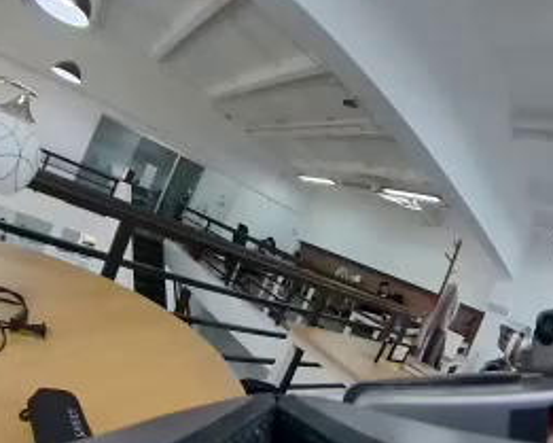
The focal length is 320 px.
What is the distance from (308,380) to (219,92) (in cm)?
532.0

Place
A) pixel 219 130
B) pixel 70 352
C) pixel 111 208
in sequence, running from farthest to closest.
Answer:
pixel 219 130 → pixel 111 208 → pixel 70 352

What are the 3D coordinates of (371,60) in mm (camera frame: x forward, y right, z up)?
(1785, 572, 968)

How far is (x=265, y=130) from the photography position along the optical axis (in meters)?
6.271

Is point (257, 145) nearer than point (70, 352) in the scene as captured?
No

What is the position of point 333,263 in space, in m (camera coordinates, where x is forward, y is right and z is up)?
(6.695, 1.221, -0.897)

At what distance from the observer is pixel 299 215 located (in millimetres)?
6972

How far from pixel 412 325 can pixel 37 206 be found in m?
6.353

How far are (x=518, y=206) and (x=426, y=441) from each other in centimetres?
537.8

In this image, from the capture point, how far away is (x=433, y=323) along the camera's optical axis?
7.700ft

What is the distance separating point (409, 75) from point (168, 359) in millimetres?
2244

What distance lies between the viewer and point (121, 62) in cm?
539.6

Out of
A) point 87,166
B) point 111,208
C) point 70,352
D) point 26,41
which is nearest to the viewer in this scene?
point 70,352

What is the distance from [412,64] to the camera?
2040 millimetres

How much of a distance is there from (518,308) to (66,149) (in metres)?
8.640

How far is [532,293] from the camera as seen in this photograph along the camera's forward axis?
4.408m

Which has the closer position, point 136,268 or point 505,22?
point 136,268

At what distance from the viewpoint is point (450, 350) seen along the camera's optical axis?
250.4 cm

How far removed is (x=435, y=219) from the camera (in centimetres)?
587.2

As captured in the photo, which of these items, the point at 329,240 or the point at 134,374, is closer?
the point at 134,374

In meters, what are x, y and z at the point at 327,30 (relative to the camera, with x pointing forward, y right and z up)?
(1.542, 0.270, 1.000)

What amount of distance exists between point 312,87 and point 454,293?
367.2 centimetres

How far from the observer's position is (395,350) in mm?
1528
